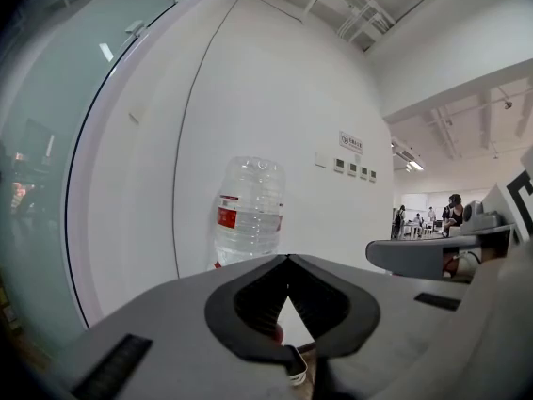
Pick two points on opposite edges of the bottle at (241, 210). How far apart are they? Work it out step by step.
True size ≈ 23.4 cm
Edges: (217, 209), (282, 214)
Size in pixels = √((282 - 217)² + (214 - 209)²) = 65 px
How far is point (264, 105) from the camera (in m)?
0.765
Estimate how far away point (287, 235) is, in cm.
76.0
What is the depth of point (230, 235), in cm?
43.0
